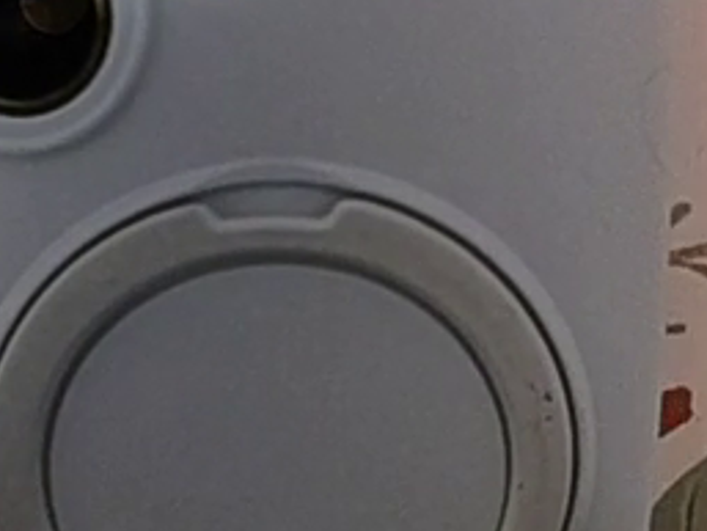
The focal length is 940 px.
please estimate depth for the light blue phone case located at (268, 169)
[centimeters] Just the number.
7.8
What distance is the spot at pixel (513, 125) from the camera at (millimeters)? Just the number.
80
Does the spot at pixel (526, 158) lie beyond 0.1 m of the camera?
No
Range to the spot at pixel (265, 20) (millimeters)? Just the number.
76
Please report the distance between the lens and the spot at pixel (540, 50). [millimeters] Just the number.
79
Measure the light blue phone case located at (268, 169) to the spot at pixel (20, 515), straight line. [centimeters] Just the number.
4.0
